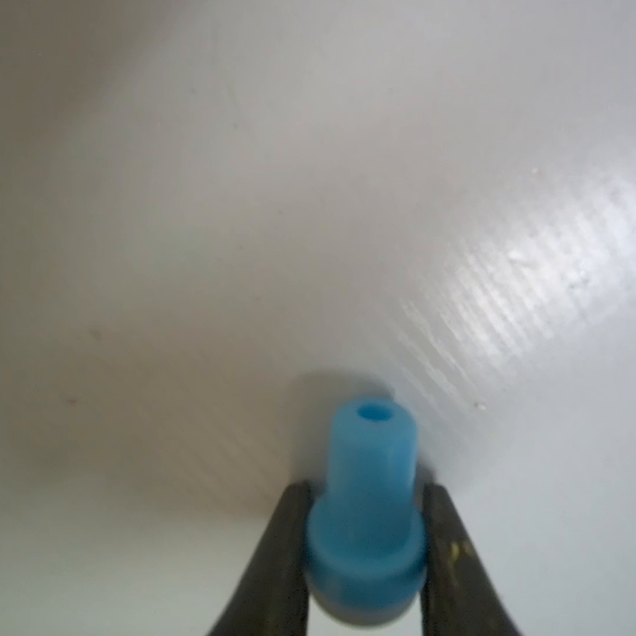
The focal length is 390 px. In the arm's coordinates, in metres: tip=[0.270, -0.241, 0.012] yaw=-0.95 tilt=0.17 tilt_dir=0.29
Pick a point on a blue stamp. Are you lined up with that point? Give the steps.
Blue stamp: pixel (362, 535)
Going straight down, the gripper lands at: (364, 505)
Error right in the image ≈ -0.001 m
Error up in the image ≈ 0.012 m, after correcting for the viewing angle (in raw pixels, the point is below the landing spot)
Image right, in the arm's axes = (cos(yaw), sin(yaw)) = (cos(-0.95), sin(-0.95)) = (0.582, -0.813)
Image up, in the arm's axes = (-sin(yaw), cos(yaw)) = (0.813, 0.582)
Move = error right × image right + error up × image up = -0.001 × (0.582, -0.813) + 0.012 × (0.813, 0.582) = (0.009, 0.008) m
Goal = tip + move = (0.270, -0.241) + (0.009, 0.008) = (0.279, -0.233) m
Distance to move = √(0.009² + 0.008²) = 0.012 m
Lined up (within 0.02 m)? 0.012 < 0.02, so yes
